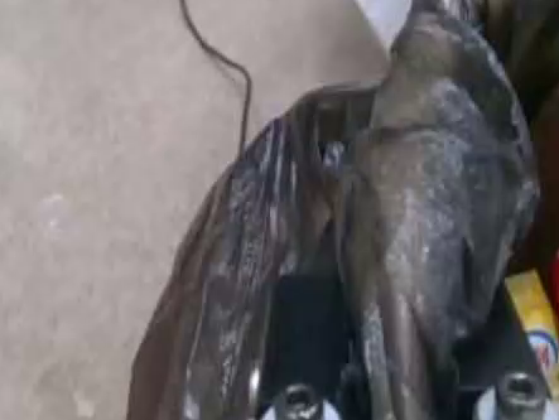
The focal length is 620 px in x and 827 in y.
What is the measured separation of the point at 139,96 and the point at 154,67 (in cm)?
6.1

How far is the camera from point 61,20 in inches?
43.90

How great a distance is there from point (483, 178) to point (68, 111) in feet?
2.972

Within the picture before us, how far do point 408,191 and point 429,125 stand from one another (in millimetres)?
18

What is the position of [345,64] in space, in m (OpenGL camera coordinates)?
(0.104, 0.169, -0.957)

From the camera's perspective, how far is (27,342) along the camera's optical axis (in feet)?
2.311

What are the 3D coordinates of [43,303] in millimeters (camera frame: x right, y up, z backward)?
(-275, -83, -737)

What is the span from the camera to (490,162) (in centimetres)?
13.5

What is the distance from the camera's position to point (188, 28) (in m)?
1.060

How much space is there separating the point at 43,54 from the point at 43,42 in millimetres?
36

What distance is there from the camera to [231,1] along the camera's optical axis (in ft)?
3.600

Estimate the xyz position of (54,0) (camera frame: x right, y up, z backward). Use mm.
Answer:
(-408, 287, -1160)

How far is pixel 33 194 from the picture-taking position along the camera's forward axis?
850mm

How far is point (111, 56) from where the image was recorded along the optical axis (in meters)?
1.034

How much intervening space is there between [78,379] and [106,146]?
307 millimetres

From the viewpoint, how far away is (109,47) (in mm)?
1051

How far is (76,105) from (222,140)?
248 millimetres

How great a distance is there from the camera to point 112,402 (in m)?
0.646
